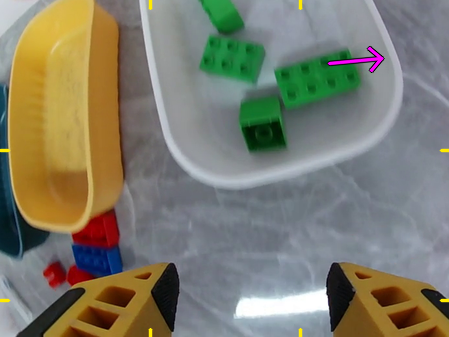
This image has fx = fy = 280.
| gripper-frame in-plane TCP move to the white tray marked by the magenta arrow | 0.09 metres to the right, 0.06 metres up |
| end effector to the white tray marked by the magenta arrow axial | 0.11 metres |
